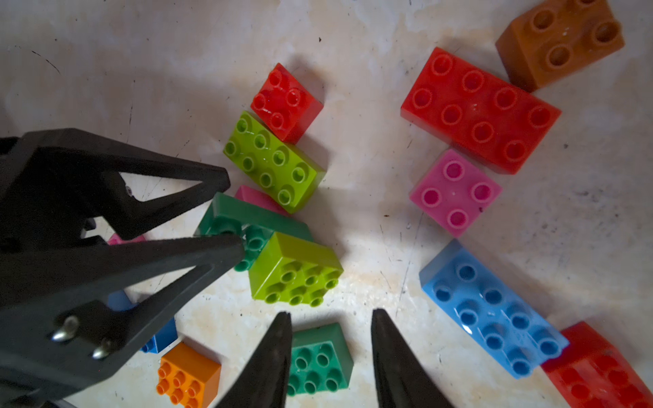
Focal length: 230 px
Question: How long is the small glossy red block seen at (486, 116) in actual size (millimetres)? Number only.
Answer: 63

Question: How far is the long green block seen at (289, 176) to the orange brick seen at (189, 374) (millimetres)? Number only.
Answer: 181

Question: Please tell me whether the small glossy red block seen at (486, 116) or the long green block seen at (289, 176) is farther from the camera.
Answer: long green block

